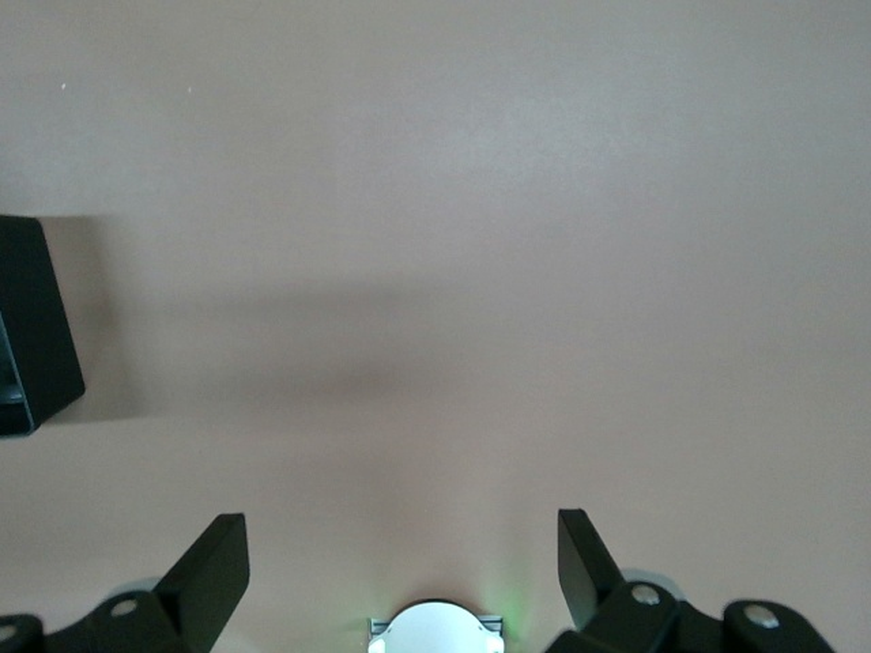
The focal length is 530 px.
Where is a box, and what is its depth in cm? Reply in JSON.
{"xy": [34, 327], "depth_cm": 57.6}
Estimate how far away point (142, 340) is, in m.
0.654
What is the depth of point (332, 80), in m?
0.583
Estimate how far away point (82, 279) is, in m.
0.637
